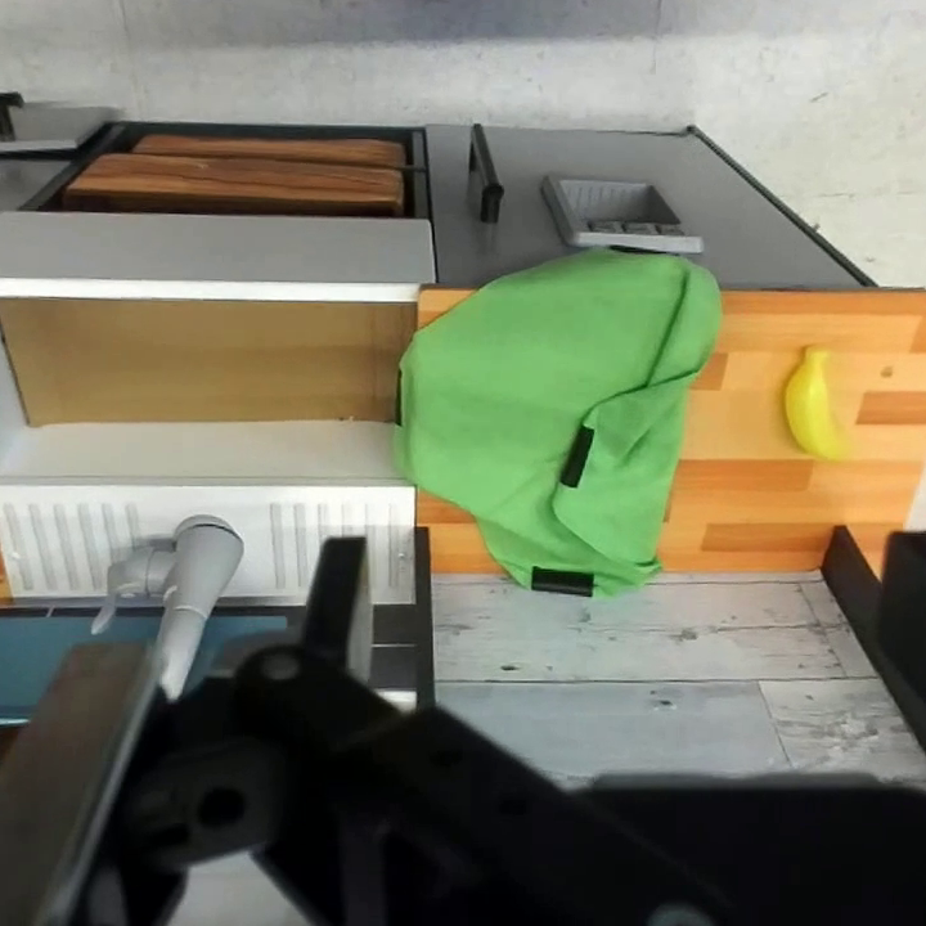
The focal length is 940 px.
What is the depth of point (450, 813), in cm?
8.2
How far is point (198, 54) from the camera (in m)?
1.074
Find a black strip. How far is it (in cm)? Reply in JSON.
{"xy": [581, 435], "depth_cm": 69.7}
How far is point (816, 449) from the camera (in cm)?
71.6
